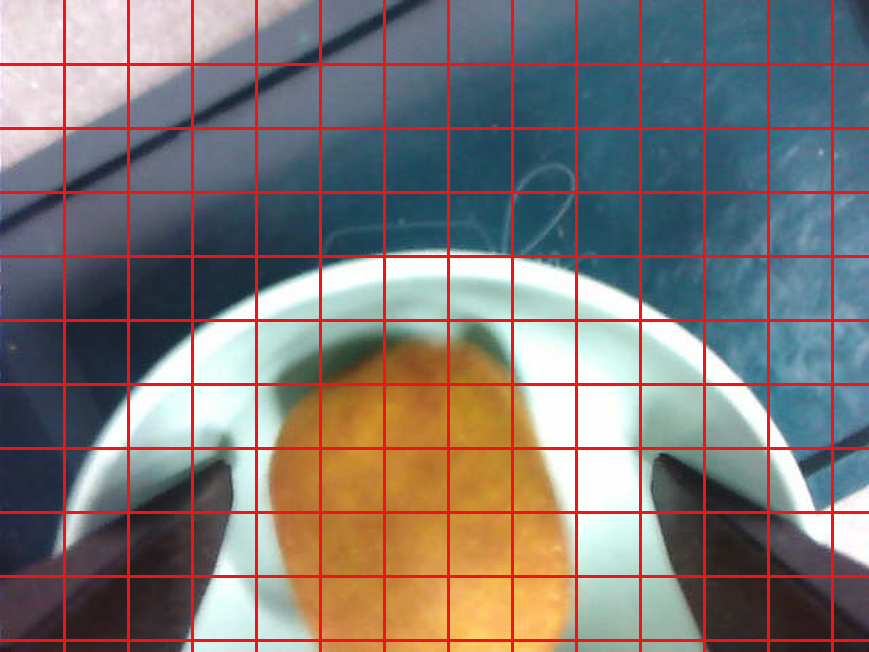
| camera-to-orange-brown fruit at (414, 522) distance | 10cm |
